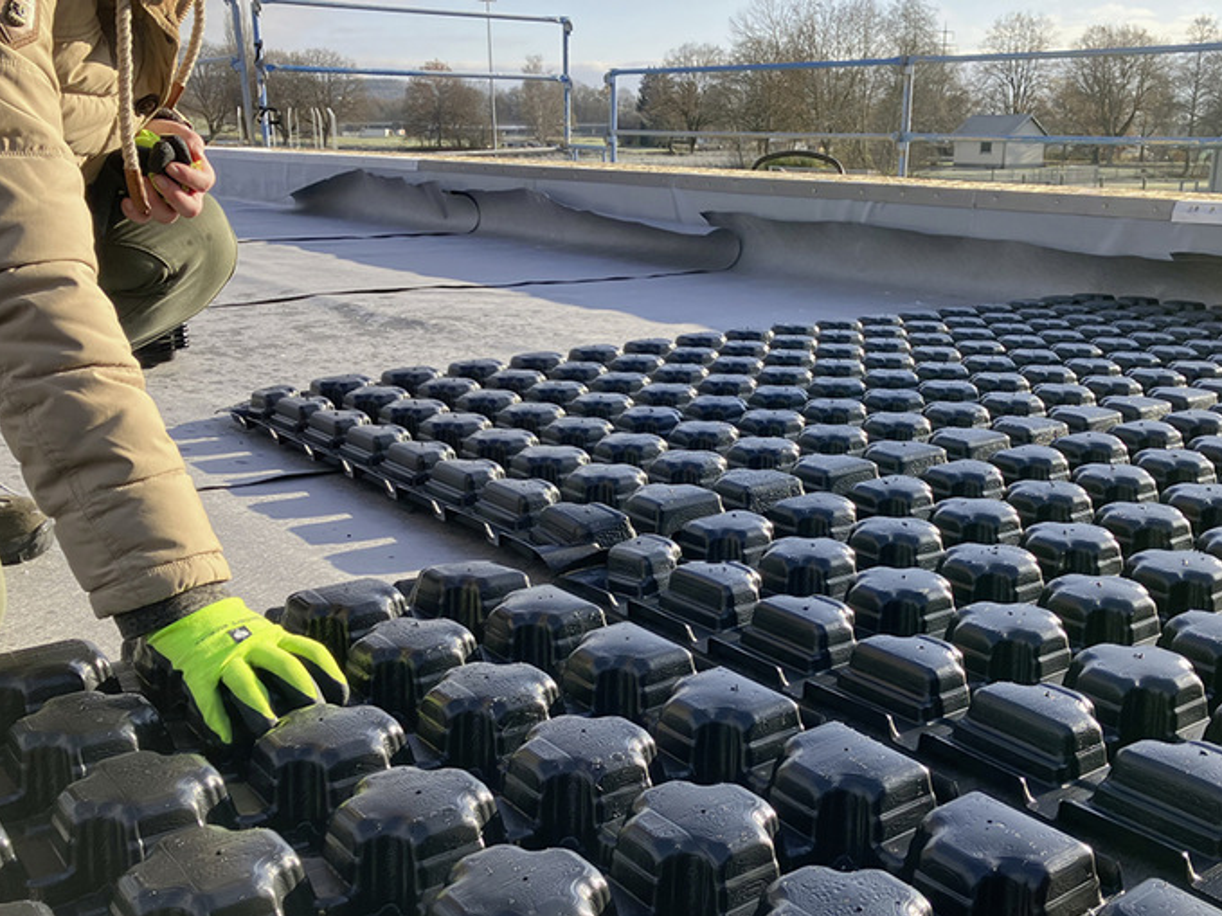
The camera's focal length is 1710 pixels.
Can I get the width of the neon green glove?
0.11 metres.
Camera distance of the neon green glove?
1.36 metres.
